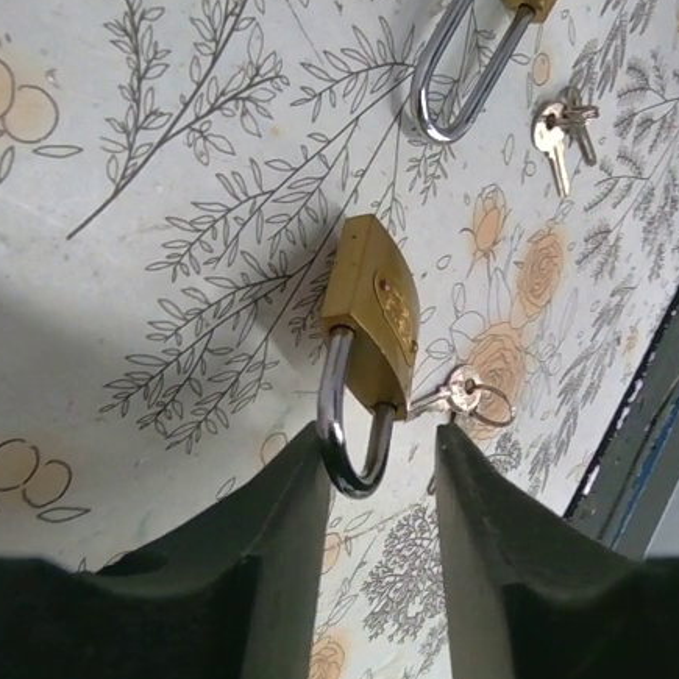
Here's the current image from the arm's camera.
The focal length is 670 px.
What is the depth value of the short brass padlock located at column 376, row 300, in inches? Digits only.
5.5

